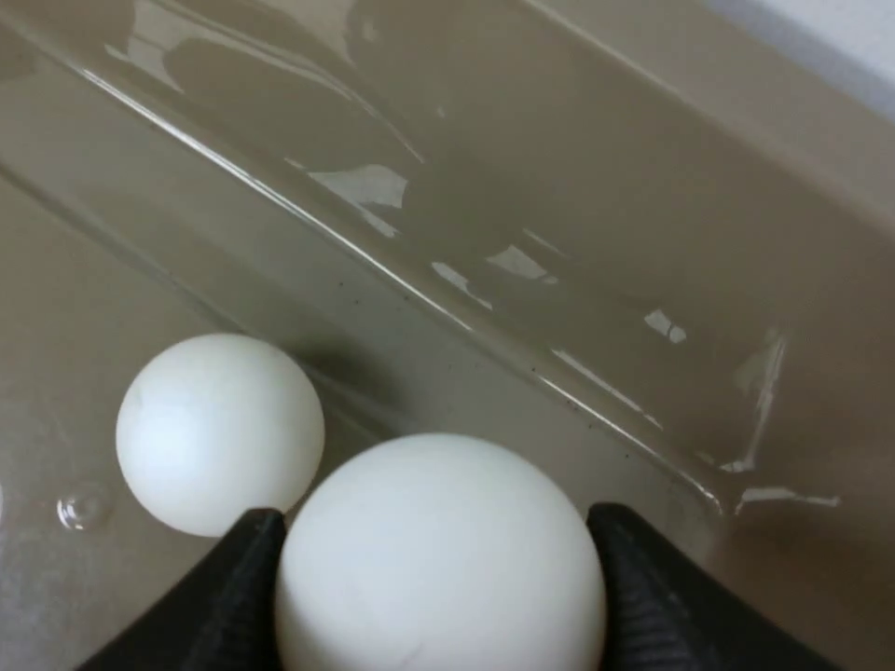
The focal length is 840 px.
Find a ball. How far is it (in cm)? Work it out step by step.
Location: (220, 431)
Endpoints: (121, 469), (316, 394)
Apparent span = √((316 − 121)² + (469 − 394)²) = 209 px
Real span ≈ 3.9 cm
Distance = focal length × real span / apparent span = 840 × 3.9 / 209 = 15.7 cm
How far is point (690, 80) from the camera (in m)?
0.110
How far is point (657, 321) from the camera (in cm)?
15.7
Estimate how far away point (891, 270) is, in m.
0.113
